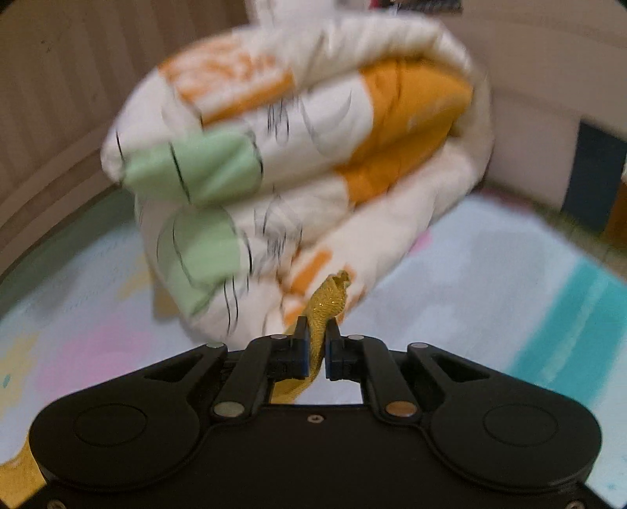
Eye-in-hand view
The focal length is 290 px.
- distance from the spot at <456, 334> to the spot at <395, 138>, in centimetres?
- ~21.5 centimetres
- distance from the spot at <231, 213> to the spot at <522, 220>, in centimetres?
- ~37.0 centimetres
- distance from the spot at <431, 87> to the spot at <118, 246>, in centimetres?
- ~69.3 centimetres
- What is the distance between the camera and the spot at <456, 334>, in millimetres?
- ~253 millimetres
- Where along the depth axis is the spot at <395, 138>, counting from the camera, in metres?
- ~0.297 metres
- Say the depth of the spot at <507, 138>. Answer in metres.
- ~0.341 metres
